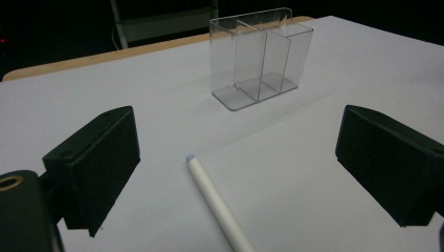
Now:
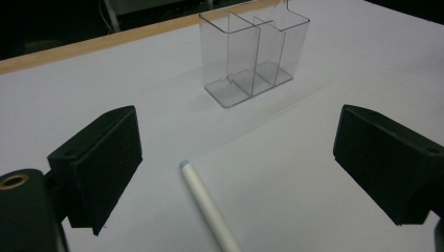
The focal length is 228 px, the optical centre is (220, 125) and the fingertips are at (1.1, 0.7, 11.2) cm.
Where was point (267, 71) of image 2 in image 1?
[272, 80]
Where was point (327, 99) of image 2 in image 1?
[331, 105]
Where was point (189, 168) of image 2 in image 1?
[195, 162]
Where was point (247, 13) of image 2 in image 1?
[254, 25]
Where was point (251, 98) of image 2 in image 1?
[258, 103]
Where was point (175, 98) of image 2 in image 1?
[182, 102]
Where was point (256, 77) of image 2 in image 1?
[262, 85]
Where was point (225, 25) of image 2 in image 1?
[233, 31]
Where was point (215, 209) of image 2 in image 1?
[222, 202]
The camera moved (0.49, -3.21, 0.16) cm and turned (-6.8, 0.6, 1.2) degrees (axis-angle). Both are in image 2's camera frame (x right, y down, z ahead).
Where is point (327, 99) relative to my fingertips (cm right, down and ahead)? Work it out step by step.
In image 1: (331, 105)
Lens distortion: small
Without the rotation = (331, 105) rotated by (6.8, -0.6, -1.2) degrees = (329, 75)
Disparity in y = 75 - 99 = -24 px
Pixels from centre = 75 - 125 = -50 px
Depth = (focal length · move down - pixels from centre · move ahead) / disparity = (228 · (-3.21) - (-50) · 0.16) / (-24) = (-731.88 - (-8)) / (-24) = -723.88 / (-24) = 30.2 cm
Right of the camera = (x - centre x) · depth / focal length = (327 - 220) · 30.2 / 228 = 14.2 cm
Down from the camera = (y - centre y) · depth / focal length = (99 - 125) · 30.2 / 228 = -3.4 cm
Offset = (right, down, depth) - fingertips = (14.2, -3.4, 30.2) - (1.1, 0.7, 11.2) = (13.1, -4.1, 19.0) cm
Between the fingers? no
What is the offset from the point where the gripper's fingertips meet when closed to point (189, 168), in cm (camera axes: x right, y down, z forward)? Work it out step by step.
In image 1: (195, 162)
Lens distortion: small
Without the rotation = (195, 162) rotated by (6.8, -0.6, -1.2) degrees = (193, 135)
Disparity in y = 135 - 168 = -33 px
Pixels from centre = 135 - 125 = 10 px
Depth = (focal length · move down - pixels from centre · move ahead) / disparity = (228 · (-3.21) - 10 · 0.16) / (-33) = (-731.88 - 1.6) / (-33) = -733.48 / (-33) = 22.2 cm
Right of the camera = (x - centre x) · depth / focal length = (189 - 220) · 22.2 / 228 = -3.0 cm
Down from the camera = (y - centre y) · depth / focal length = (168 - 125) · 22.2 / 228 = 4.2 cm
Offset = (right, down, depth) - fingertips = (-3.0, 4.2, 22.2) - (1.1, 0.7, 11.2) = (-4.1, 3.5, 11.0) cm
Between the fingers? no
